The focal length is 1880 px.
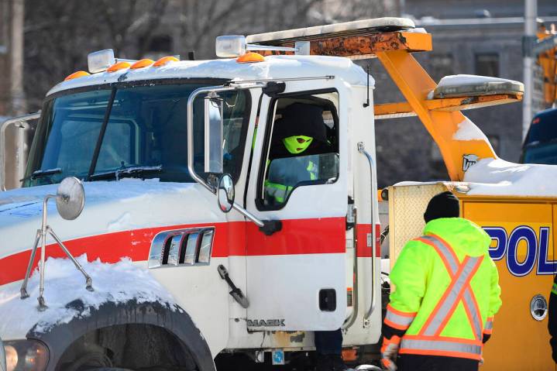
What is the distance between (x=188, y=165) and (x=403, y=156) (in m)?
52.9

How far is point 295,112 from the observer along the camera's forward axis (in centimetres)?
1187

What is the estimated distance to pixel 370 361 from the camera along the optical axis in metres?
12.5

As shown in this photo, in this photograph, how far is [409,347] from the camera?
10211 millimetres

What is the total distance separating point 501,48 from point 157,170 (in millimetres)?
62748

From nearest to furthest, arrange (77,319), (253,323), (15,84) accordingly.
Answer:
(77,319)
(253,323)
(15,84)

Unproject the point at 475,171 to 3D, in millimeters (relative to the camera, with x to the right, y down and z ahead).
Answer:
(1481, -105, 14172)

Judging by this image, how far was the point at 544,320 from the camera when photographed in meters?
13.1

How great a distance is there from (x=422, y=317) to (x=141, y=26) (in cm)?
5078

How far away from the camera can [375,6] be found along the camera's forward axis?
5544cm

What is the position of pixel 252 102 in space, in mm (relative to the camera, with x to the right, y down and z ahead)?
(-155, -501, 11391)

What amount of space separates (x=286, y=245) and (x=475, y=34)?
6250 centimetres

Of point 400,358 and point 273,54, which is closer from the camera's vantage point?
point 400,358

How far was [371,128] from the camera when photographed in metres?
11.7

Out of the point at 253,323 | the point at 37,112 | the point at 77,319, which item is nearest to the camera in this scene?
the point at 77,319

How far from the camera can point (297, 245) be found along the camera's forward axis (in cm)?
1111

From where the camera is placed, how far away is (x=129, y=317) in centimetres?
981

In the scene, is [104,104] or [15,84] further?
[15,84]

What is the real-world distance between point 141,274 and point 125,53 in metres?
49.2

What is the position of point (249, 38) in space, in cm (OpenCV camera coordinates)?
(-24, -125, 1598)

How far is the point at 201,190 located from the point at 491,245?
2.67 m

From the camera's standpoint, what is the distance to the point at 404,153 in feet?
205

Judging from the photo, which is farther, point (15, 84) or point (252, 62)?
point (15, 84)
